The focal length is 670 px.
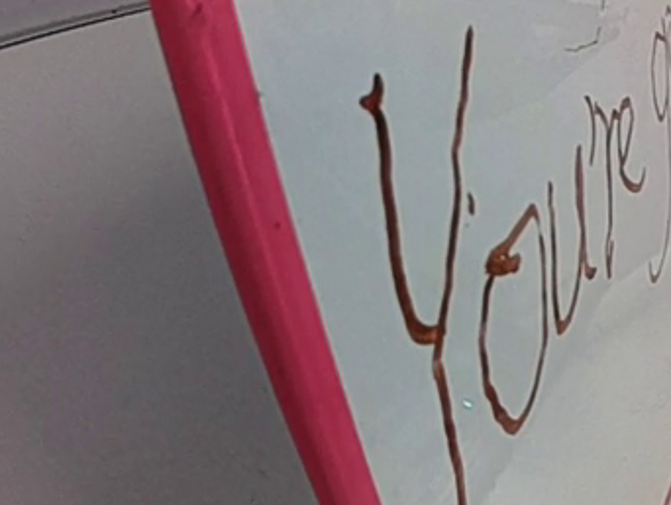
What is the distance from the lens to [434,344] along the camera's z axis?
88 millimetres

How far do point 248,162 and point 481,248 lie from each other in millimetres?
49

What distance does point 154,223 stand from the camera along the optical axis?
0.35 metres

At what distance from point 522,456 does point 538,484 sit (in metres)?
0.01

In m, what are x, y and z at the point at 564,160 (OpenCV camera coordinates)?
(0.044, -0.018, 0.123)

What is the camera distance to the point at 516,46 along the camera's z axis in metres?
0.10

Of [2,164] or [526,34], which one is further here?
[2,164]

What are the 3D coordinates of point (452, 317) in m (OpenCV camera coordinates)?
(0.016, 0.009, 0.092)

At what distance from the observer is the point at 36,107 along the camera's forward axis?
382mm

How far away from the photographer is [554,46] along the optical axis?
0.12 m

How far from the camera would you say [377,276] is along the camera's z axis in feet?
0.25

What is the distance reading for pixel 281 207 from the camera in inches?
2.49

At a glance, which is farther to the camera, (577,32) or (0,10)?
(0,10)

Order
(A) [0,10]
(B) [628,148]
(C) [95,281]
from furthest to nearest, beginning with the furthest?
(A) [0,10] > (C) [95,281] > (B) [628,148]

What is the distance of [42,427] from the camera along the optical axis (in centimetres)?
25.3

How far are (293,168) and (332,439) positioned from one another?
0.03 metres

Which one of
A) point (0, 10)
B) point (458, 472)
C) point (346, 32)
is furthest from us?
point (0, 10)

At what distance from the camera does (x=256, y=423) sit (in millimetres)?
286

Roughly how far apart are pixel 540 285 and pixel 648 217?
87 mm

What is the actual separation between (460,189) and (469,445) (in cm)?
3.9

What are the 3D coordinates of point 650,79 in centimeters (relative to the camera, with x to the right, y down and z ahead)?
(9.3, -5.2, 18.0)
